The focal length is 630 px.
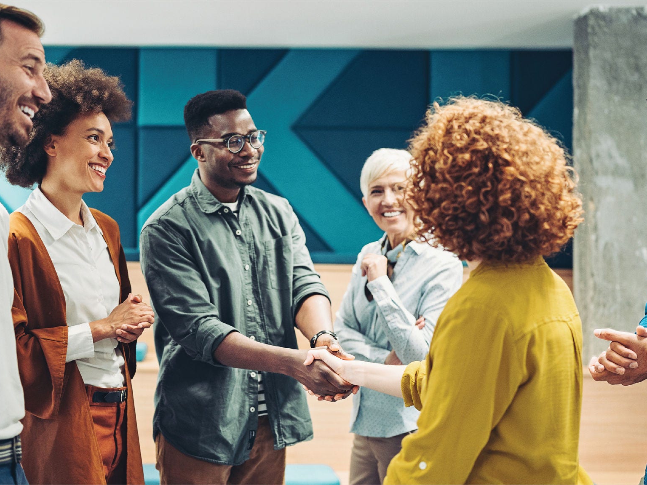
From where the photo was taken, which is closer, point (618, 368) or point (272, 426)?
point (618, 368)

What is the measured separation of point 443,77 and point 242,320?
3.33m

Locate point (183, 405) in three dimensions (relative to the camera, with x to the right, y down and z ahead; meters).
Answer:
(-0.46, 0.53, 2.04)

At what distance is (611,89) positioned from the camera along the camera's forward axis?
421 centimetres

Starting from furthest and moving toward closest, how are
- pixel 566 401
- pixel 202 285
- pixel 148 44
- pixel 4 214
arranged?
pixel 148 44, pixel 202 285, pixel 4 214, pixel 566 401

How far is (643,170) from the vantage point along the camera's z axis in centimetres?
421

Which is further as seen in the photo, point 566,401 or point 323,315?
point 323,315

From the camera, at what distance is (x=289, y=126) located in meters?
4.79

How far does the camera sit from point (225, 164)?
217 cm

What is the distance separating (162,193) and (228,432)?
9.96ft

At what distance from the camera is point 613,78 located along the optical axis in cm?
420

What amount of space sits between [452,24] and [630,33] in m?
1.17

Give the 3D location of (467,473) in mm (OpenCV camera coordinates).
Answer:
(257, 414, 1128)

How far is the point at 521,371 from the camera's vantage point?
1130mm

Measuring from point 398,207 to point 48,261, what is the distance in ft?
4.13

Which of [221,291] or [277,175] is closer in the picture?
[221,291]

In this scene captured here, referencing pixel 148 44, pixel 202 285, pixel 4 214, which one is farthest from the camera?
pixel 148 44

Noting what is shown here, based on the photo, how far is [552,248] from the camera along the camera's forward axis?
125cm

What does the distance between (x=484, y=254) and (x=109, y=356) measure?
1193 millimetres

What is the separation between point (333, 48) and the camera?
4798mm

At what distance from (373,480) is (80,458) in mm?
1112

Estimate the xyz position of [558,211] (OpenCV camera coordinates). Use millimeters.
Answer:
(453, -60, 1221)

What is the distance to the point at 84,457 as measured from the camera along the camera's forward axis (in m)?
1.73
